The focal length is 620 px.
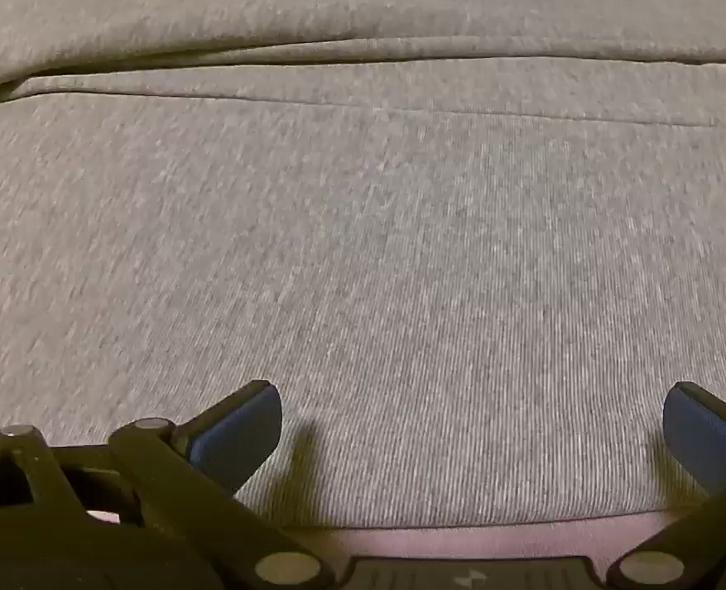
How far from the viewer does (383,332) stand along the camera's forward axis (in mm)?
165

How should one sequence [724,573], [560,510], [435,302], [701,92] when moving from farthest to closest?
[701,92] > [435,302] > [560,510] > [724,573]

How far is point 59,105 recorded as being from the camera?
0.236 metres

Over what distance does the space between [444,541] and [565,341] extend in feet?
0.209

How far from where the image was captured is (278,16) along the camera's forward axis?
23.6 centimetres

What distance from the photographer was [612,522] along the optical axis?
12.9cm

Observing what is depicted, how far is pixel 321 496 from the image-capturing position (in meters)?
0.138

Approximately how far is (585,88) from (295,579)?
22.8 cm

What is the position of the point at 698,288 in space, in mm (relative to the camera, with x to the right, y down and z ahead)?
(100, -1, 168)

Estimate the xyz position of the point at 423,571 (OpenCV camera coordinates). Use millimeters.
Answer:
(6, 30, 62)

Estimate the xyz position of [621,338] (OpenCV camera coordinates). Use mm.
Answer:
(70, 13, 159)

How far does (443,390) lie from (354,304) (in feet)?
0.117

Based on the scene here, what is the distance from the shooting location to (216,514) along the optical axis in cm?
7.5

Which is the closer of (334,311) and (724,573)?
(724,573)

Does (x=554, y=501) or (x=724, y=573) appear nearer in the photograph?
(x=724, y=573)

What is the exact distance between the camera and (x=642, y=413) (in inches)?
5.67

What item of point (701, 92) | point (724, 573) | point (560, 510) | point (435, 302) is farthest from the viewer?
point (701, 92)

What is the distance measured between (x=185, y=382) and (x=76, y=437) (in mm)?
34

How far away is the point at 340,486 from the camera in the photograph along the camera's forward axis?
13.9 cm

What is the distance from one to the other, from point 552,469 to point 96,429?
115mm

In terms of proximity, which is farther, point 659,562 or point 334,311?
point 334,311

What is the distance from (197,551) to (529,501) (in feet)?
0.292

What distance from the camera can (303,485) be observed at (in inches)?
5.50
